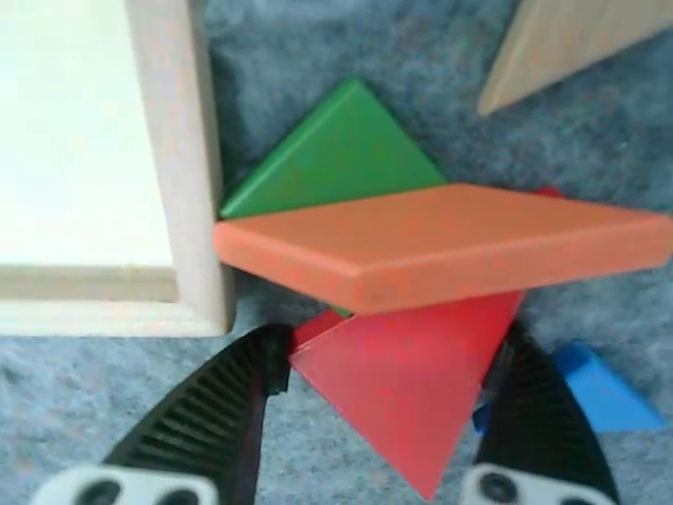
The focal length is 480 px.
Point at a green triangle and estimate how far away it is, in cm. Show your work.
Location: (337, 147)
Opposite edges: (317, 104), (334, 202)
Apparent size = √((334 - 317)² + (202 - 104)²) = 99 px
True size ≈ 1.8 cm
Distance from the camera = focal length · true size / apparent size = 480 · 1.8 / 99 = 8.7 cm
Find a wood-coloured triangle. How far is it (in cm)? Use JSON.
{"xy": [563, 36], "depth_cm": 7.6}
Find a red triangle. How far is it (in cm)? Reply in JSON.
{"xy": [405, 390], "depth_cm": 11.1}
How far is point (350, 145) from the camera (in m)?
0.09
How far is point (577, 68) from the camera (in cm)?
7.9
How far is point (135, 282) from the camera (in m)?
0.10
